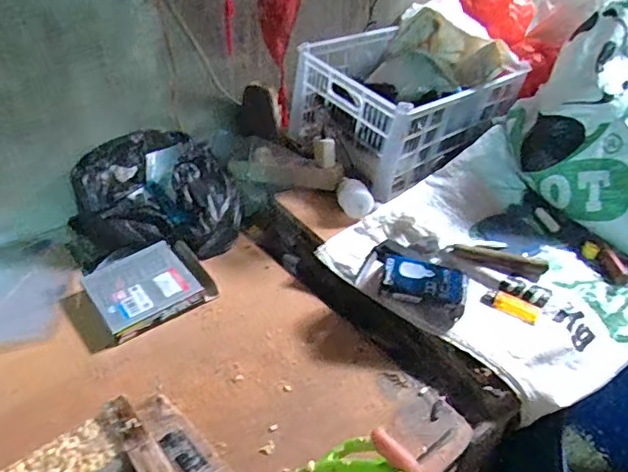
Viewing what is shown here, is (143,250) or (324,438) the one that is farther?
(143,250)

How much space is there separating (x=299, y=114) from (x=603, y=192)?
0.57 meters

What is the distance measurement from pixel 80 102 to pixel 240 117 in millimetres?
294

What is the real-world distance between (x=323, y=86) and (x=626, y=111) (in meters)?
0.51

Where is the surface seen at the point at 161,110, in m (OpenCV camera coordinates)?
(-0.274, -0.224, 0.907)

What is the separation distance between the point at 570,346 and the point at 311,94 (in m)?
0.62

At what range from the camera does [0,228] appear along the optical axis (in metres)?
0.83

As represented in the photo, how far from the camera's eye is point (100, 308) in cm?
71.8

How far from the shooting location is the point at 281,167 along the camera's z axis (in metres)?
0.94

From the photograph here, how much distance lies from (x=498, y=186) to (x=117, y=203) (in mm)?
684

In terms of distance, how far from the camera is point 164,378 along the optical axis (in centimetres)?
65.5

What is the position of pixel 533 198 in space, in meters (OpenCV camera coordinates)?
(0.400, -0.068, 0.923)

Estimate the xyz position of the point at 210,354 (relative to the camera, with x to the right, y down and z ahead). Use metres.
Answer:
(-0.141, 0.161, 0.691)

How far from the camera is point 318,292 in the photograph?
80.5cm

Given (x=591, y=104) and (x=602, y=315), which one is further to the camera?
(x=591, y=104)

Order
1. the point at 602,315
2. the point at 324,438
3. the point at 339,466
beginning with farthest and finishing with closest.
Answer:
1. the point at 602,315
2. the point at 324,438
3. the point at 339,466

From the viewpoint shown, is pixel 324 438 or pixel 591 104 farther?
pixel 591 104

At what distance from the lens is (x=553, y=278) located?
79.0 cm

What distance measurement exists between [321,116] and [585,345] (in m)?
0.60

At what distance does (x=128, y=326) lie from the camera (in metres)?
0.70

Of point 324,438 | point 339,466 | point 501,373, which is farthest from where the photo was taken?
point 501,373

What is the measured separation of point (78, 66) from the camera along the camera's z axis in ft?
2.53

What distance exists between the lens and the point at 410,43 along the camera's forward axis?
1.04 meters
